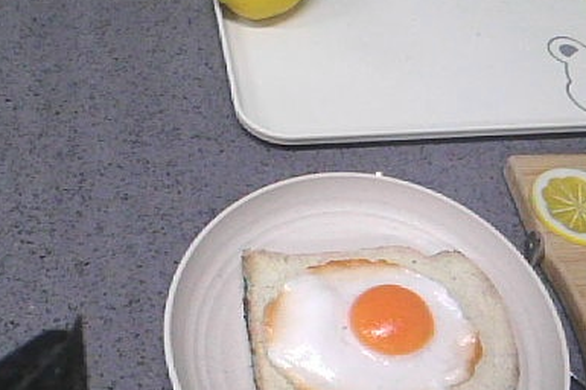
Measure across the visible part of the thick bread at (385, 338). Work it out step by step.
Real span: about 13.3 cm
Edge pixels: (251, 357), (509, 322)
Span in pixels = sqrt((509 - 251)^2 + (357 - 322)^2) = 260 px
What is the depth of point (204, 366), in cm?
35.6
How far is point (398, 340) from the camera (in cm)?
36.1
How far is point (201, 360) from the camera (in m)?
0.357
